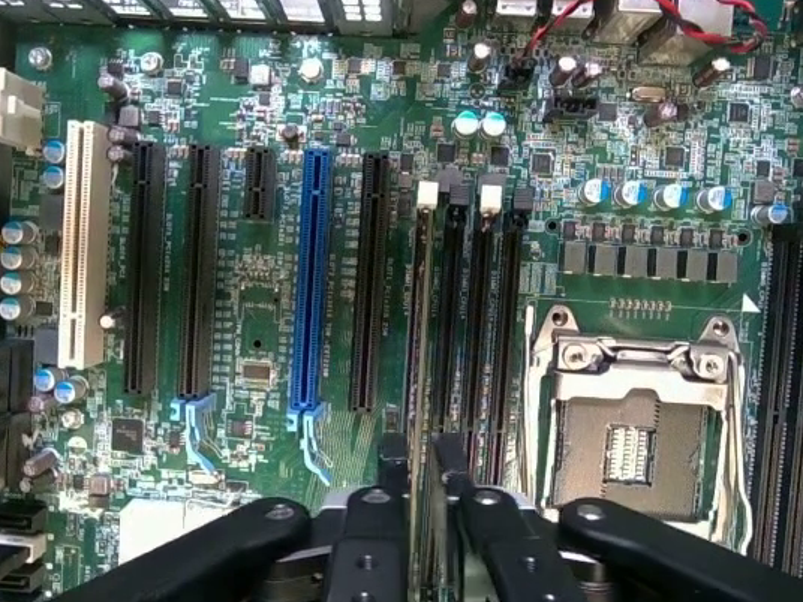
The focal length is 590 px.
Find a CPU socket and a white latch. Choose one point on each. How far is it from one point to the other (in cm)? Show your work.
CPU socket: pixel (632, 442), depth: about 20.6 cm
White latch: pixel (426, 193), depth: about 19.0 cm
Gap in the image plane: about 11.3 cm
Depth gap = 20.6 - 19.0 = 1.6 cm
Distance = sqrt(gap in the image plane^2 + depth gap^2) = sqrt(11.3^2 + 1.6^2) = 11.4 cm
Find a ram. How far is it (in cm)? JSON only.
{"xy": [420, 397], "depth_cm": 20.7}
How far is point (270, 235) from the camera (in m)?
0.213
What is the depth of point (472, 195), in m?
0.206
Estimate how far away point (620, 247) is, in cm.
20.3
